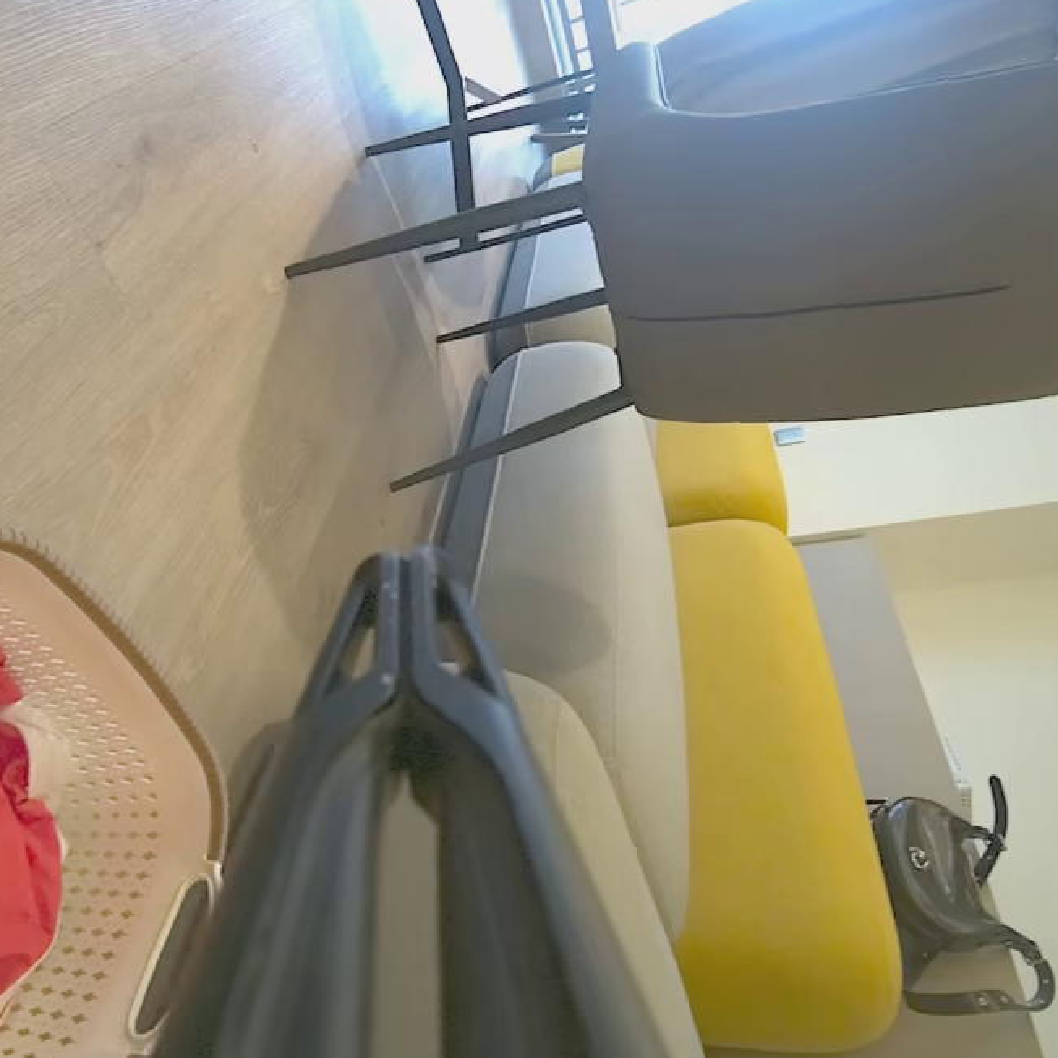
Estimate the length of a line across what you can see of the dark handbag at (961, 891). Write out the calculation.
Real span ~ 40.7 cm
Edges: (945, 808), (985, 1013)
Apparent span = sqrt((985 - 945)**2 + (1013 - 808)**2) = 209 px
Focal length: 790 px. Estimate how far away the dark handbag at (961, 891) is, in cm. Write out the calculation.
Depth = focal length * real span / apparent span = 790 * 40.7 / 209 = 153.8 cm
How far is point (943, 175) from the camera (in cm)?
80.6
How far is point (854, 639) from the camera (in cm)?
224.9
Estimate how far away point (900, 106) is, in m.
0.804
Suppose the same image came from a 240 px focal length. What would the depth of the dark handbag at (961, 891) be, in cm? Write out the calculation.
Depth = focal length * real span / apparent span = 240 * 40.7 / 209 = 46.7 cm
